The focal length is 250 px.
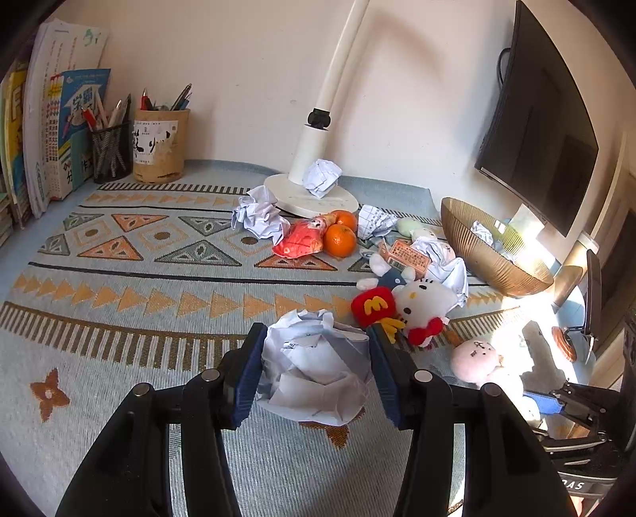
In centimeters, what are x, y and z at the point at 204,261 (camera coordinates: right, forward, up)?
(-10.6, 21.7, 0.4)

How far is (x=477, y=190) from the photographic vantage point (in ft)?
1.887

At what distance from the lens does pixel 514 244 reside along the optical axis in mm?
411

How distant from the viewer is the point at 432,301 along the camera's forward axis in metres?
0.188

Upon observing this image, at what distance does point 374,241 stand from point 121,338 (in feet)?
1.003

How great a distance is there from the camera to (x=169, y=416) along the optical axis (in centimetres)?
6.1

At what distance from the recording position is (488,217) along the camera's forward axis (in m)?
0.450

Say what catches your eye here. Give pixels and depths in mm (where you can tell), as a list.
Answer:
- gold ribbed bowl (493, 263): 272 mm
- crumpled paper ball (314, 372): 105 mm
- monitor (545, 115)
- patterned mat (119, 278): 166 mm
- small carton (406, 257): 218 mm
- red packet (300, 241): 241 mm

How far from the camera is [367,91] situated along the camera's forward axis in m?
0.375

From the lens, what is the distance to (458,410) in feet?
0.206

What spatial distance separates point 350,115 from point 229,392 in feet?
1.576

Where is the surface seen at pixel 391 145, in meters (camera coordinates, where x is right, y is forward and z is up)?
(0.163, 0.460, 0.256)

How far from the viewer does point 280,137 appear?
1.332ft

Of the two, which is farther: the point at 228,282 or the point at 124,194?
the point at 124,194

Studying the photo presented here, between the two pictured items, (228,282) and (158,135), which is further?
(158,135)

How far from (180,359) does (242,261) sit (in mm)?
118

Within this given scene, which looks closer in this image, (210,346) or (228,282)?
(210,346)

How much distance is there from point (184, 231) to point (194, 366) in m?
0.164
